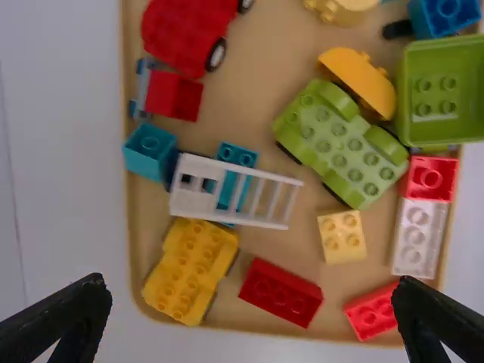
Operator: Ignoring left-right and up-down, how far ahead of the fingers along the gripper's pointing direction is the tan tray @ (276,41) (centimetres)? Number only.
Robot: 19.0
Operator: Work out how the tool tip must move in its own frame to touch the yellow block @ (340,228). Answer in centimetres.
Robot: right 7.3, then down 6.2, then forward 12.5
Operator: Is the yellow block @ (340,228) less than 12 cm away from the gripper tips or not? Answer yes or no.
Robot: No.
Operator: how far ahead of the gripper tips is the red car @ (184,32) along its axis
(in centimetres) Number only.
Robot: 17.6
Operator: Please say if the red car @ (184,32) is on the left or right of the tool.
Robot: left
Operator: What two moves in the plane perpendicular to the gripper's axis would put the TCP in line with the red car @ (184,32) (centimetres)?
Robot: left 4.9, then up 7.8
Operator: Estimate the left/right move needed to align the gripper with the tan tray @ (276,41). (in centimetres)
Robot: right 2.2
